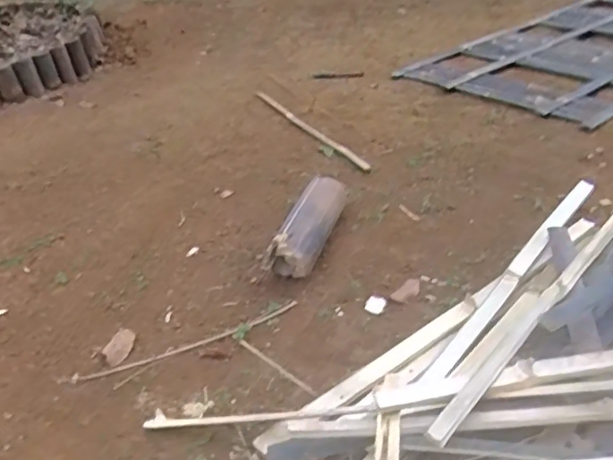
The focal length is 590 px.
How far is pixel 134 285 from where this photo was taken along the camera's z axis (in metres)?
1.37

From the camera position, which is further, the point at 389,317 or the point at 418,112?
the point at 418,112

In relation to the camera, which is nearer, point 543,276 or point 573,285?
point 573,285

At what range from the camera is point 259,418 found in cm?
98.2

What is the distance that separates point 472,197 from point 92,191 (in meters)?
1.09

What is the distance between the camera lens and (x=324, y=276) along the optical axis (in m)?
1.33

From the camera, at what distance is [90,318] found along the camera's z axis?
127.6cm

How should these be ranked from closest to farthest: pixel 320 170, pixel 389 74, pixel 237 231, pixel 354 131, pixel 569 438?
pixel 569 438
pixel 237 231
pixel 320 170
pixel 354 131
pixel 389 74

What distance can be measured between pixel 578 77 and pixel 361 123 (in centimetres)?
90.9

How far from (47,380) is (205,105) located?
4.610 ft

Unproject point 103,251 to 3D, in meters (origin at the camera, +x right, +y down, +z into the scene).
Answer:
(-0.510, 0.055, 1.484)

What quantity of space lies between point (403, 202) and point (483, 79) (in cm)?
103.8

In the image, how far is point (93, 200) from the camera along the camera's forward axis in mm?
1718

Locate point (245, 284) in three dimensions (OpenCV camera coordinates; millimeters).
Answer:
(-136, 121, 1321)

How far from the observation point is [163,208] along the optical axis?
1.62 meters

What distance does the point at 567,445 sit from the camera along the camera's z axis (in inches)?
33.95

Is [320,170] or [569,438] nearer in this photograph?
[569,438]

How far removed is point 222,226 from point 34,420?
2.098 ft

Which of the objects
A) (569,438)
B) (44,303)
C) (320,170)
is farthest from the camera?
(320,170)

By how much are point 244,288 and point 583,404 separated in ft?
2.36

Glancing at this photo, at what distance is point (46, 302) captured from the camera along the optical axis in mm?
1342

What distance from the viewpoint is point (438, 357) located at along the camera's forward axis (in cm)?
105.1

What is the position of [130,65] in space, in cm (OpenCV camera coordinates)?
(-81.7, -76.1, 274.0)
